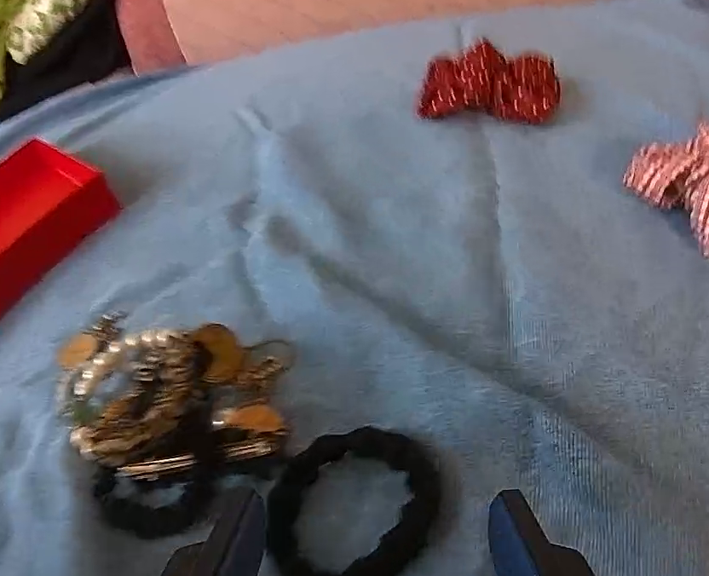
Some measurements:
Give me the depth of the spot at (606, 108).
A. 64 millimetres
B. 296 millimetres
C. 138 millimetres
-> B.
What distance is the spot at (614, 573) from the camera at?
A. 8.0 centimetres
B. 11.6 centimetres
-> B.
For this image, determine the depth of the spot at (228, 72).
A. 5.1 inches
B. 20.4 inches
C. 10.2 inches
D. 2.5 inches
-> B.
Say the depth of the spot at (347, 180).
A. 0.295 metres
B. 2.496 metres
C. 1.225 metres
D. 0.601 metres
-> A.
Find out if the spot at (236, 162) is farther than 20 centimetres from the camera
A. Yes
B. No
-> A.
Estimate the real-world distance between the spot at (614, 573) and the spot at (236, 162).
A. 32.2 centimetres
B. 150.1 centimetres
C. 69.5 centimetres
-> A.
